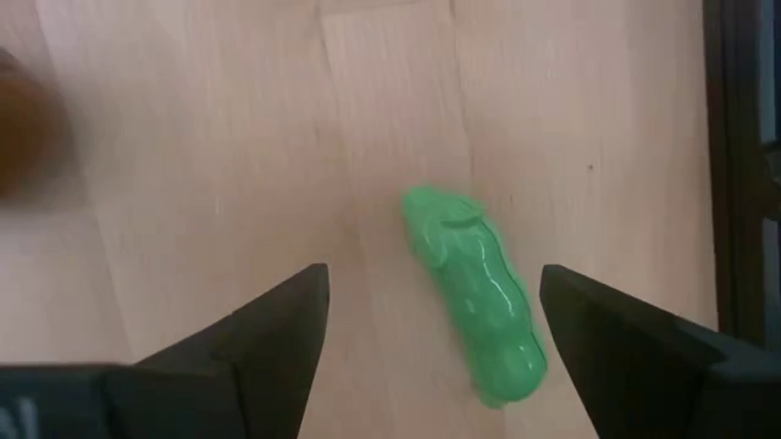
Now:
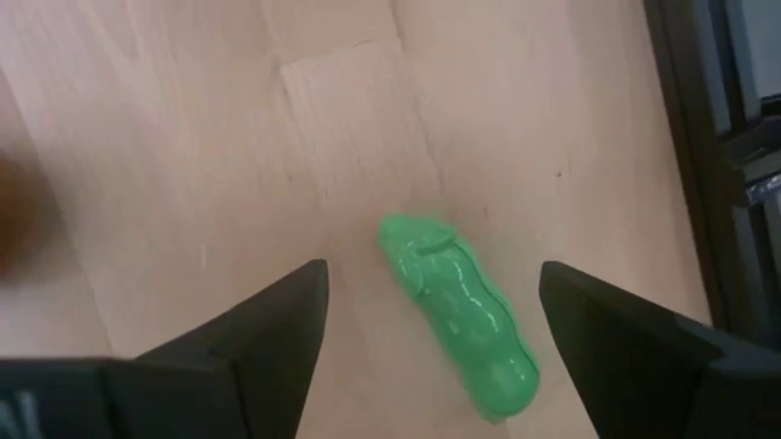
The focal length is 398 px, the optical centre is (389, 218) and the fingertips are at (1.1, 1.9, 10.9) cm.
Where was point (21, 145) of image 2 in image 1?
[40, 62]
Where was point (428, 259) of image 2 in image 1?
[452, 233]
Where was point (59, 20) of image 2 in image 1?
out of view
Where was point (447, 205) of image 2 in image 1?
[475, 185]
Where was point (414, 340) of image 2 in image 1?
[423, 316]
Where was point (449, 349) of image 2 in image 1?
[461, 328]
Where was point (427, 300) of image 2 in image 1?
[446, 275]
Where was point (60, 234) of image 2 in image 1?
[72, 164]
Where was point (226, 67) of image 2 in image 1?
[265, 8]
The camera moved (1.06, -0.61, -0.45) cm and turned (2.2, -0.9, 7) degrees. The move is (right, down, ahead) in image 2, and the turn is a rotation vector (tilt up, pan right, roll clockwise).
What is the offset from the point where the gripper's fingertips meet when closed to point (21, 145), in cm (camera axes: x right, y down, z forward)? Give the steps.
Match in image 1: (40, 62)
Lens distortion: small
Without the rotation = (40, 62) rotated by (-2.2, 0.9, -7) degrees = (40, 123)
Shift in y = 123 - 145 = -22 px
Pixels from centre = 123 - 218 = -95 px
Depth = (focal length × move down - pixels from centre × move ahead) / shift = (398 × (-0.61) - (-95) × (-0.45)) / (-22) = (-242.78 - 42.75) / (-22) = -285.53 / (-22) = 13.0 cm
Right of the camera ≈ -12.2 cm
Down from the camera ≈ -2.4 cm
Offset = (right, down, depth) - fingertips = (-12.2, -2.4, 13.0) - (1.1, 1.9, 10.9) = (-13.3, -4.3, 2.1) cm
Would closing now pinch that exact spot? no
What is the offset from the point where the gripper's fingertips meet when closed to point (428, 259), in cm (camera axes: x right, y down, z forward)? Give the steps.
Match in image 1: (452, 233)
Lens distortion: small
Without the rotation = (452, 233) rotated by (-2.2, 0.9, -7) degrees = (461, 240)
Shift in x = 461 - 428 = 33 px
Pixels from centre = 461 - 389 = 72 px
Depth = (focal length × move right - pixels from centre × move ahead) / shift = (398 × 1.06 - 72 × (-0.45)) / 33 = (421.88 - (-32.4)) / 33 = 454.28 / 33 = 13.8 cm
Right of the camera = (x - centre x) × depth / focal length = (428 - 389) × 13.8 / 398 = 1.4 cm
Down from the camera = (y - centre y) × depth / focal length = (259 - 218) × 13.8 / 398 = 1.4 cm
Offset = (right, down, depth) - fingertips = (1.4, 1.4, 13.8) - (1.1, 1.9, 10.9) = (0.3, -0.5, 2.9) cm
Would closing now pinch that exact spot? no
